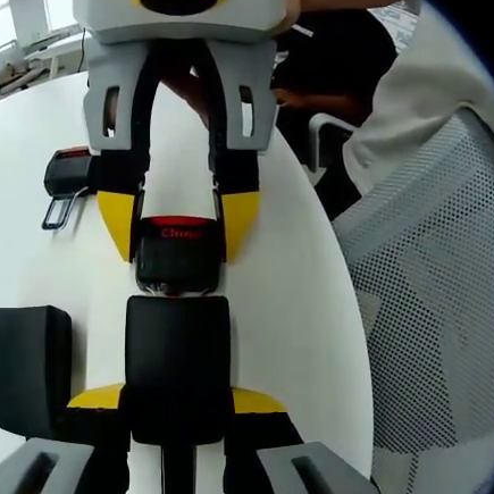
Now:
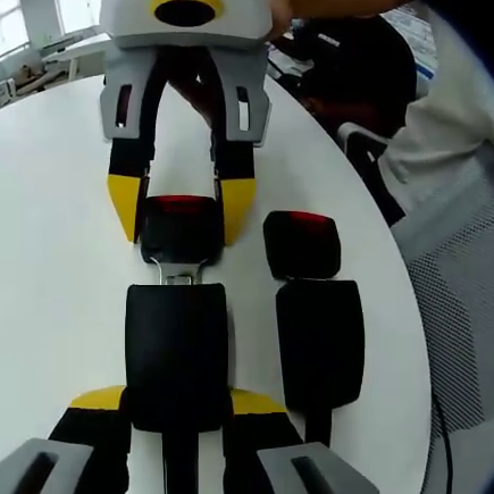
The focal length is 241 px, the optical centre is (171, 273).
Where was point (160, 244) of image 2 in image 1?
moved
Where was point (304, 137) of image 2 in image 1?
hidden
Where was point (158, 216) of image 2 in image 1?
moved
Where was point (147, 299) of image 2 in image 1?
moved
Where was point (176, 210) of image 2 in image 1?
moved
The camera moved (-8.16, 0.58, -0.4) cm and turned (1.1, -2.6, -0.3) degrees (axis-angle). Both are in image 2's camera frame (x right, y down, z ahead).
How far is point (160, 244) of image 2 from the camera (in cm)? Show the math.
In image 1: it moved, so can't triangulate
Estimated depth ≈ 14.8 cm
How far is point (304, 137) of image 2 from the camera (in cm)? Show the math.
In image 1: hidden, so can't triangulate
Estimated depth ≈ 24.3 cm
